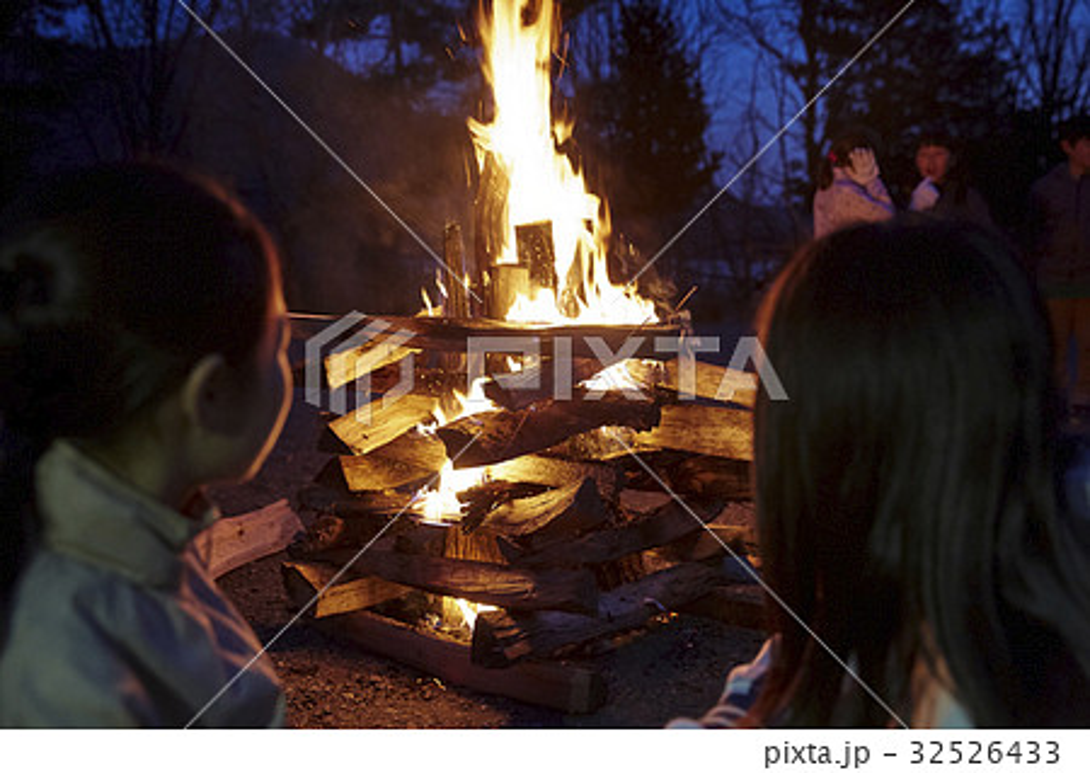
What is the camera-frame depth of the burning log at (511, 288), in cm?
437.1
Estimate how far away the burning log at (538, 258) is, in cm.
450.0
